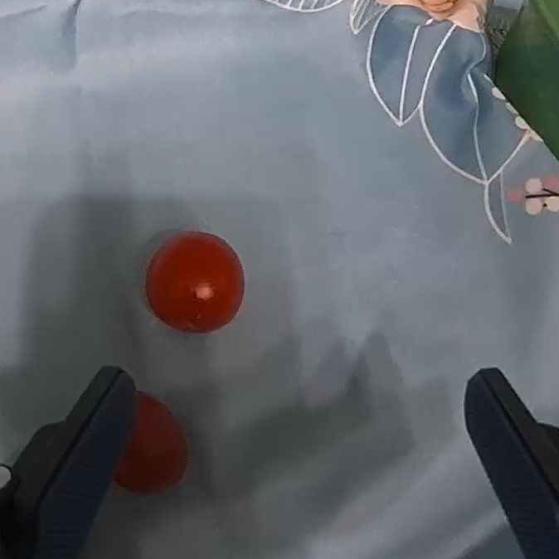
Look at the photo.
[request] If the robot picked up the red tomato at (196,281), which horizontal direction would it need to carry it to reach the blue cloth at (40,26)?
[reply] left
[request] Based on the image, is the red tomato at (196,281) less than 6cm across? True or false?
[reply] true
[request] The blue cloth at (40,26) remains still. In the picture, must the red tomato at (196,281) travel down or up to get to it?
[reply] up
